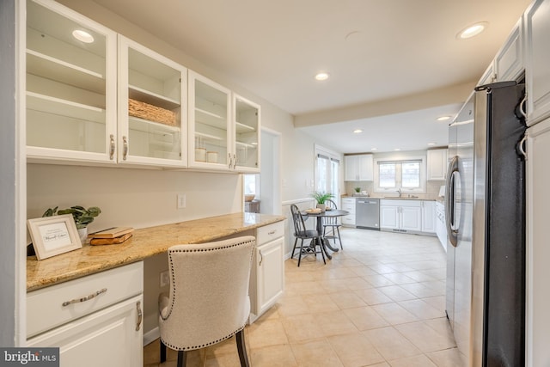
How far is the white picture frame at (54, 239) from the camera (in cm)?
107.6
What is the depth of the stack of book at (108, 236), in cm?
126.5
